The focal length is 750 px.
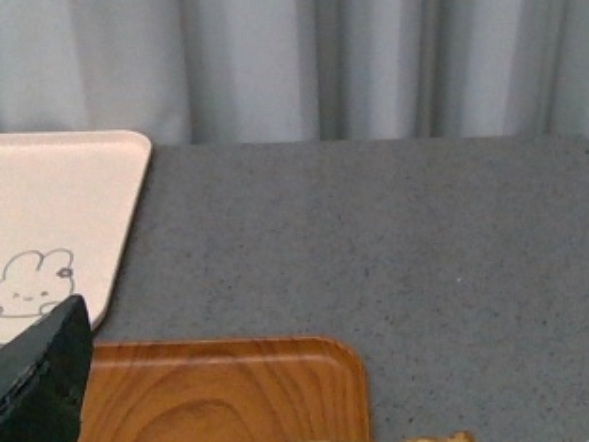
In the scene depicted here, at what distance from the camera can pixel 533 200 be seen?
62.5 cm

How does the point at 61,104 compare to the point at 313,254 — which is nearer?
the point at 313,254

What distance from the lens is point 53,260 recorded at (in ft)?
1.870

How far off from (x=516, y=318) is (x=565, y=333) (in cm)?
3.3

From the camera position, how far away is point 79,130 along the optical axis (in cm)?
70.4

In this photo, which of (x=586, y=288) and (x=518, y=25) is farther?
(x=518, y=25)

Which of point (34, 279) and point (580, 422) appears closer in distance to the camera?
point (580, 422)

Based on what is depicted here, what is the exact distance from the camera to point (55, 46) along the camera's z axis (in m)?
0.649

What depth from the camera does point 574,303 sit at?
51.9 cm

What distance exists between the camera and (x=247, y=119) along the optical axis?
0.707 m

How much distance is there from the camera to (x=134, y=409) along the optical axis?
459 millimetres

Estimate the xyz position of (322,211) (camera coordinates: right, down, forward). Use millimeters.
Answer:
(23, -9, 620)

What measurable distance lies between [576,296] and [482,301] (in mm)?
67

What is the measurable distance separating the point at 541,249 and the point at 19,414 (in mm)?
532

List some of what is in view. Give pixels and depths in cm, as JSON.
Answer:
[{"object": "wood-grain tray", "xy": [230, 422], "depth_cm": 45.0}]

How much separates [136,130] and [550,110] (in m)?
0.407

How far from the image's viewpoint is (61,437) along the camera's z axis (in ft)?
0.308

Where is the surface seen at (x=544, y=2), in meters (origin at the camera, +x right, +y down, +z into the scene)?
(0.226, -0.197, 0.654)
